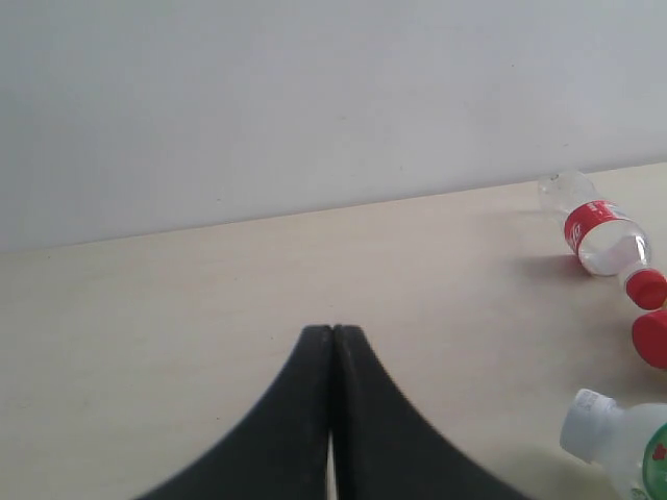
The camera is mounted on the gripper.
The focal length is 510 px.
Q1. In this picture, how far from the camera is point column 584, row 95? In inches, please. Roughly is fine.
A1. 28 inches

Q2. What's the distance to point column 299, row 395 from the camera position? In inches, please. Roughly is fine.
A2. 3 inches

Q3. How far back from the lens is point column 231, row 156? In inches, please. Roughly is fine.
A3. 26 inches

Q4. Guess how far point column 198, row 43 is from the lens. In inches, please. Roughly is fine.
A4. 23 inches

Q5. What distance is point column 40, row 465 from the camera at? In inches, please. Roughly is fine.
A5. 14 inches

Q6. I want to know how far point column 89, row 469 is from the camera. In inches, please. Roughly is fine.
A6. 14 inches

